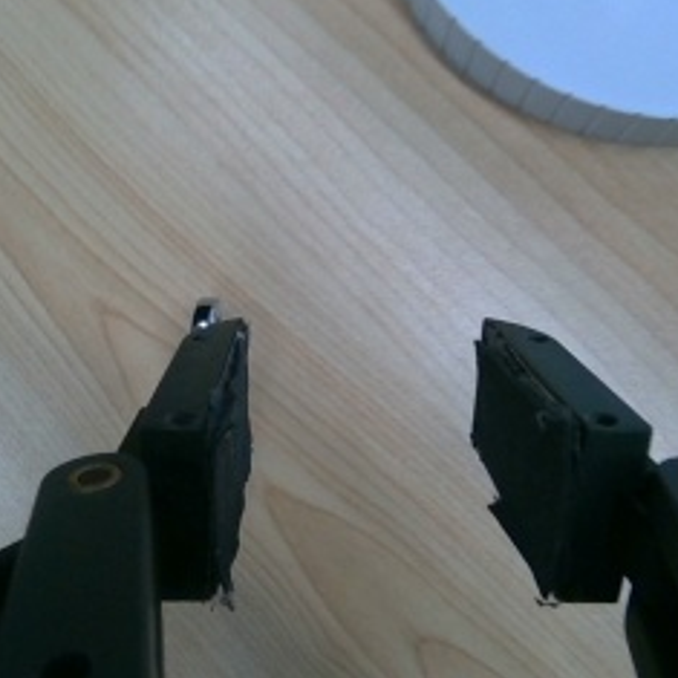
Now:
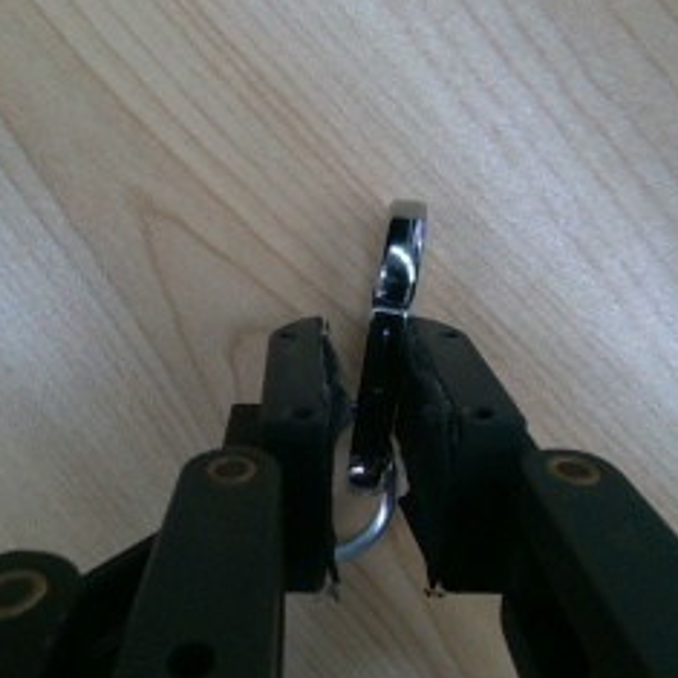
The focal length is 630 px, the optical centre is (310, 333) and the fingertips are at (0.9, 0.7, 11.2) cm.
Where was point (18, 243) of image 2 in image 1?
[22, 339]
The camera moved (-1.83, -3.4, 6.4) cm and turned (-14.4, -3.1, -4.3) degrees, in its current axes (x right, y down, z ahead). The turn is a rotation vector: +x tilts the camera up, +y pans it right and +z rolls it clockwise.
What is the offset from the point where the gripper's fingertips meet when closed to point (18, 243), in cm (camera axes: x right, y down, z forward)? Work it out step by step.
In image 1: (22, 339)
Lens distortion: small
With the camera's turn undone = (22, 339) rotated by (14.4, 3.1, 4.3) degrees = (60, 159)
Parallax in y = 159 - 243 = -84 px
Pixels from centre = 159 - 333 = -174 px
Depth = (focal length × move down - pixels from centre × move ahead) / parallax = (630 × (-3.4) - (-174) × 6.4) / (-84) = (-2142 - (-1113.6)) / (-84) = -1028.4 / (-84) = 12.2 cm
Right of the camera = (x - centre x) × depth / focal length = (18 - 310) × 12.2 / 630 = -5.7 cm
Down from the camera = (y - centre y) × depth / focal length = (243 - 333) × 12.2 / 630 = -1.7 cm
From the fingertips = (right, down, depth) - fingertips = (-5.7, -1.7, 12.2) - (0.9, 0.7, 11.2) = (-6.6, -2.4, 1.0) cm
Would closing now pinch that exact spot? no
